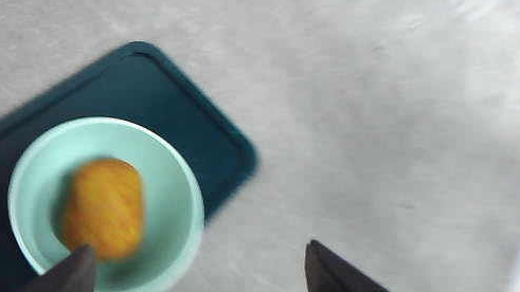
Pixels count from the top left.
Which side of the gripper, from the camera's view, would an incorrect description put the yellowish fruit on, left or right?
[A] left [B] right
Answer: B
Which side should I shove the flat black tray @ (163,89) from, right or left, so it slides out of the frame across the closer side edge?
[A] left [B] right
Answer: B
